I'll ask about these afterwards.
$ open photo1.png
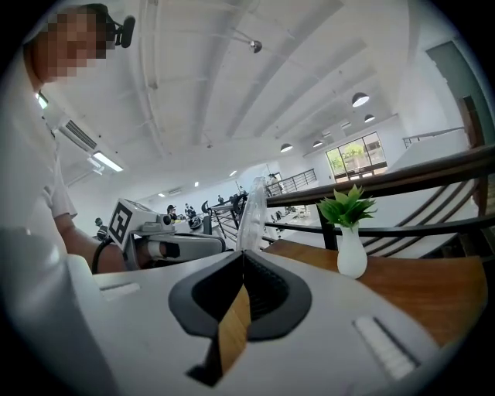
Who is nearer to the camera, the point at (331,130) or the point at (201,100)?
The point at (201,100)
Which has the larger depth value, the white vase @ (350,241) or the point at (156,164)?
The point at (156,164)
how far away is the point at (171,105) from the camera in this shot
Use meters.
2.19m
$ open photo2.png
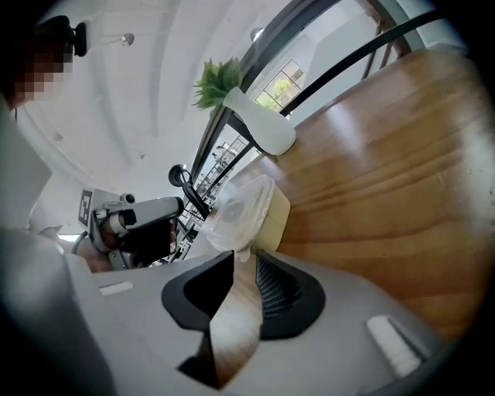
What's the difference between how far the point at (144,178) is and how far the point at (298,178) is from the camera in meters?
3.30m
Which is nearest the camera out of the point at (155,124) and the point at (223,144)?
The point at (155,124)
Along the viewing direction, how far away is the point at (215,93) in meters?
0.21m
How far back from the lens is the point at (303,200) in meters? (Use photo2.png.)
0.15m
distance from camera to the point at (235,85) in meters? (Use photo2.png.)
0.22m
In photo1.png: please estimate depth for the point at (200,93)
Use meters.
2.22m
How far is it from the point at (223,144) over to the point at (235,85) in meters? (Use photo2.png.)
6.48m
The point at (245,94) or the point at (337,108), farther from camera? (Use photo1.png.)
The point at (337,108)
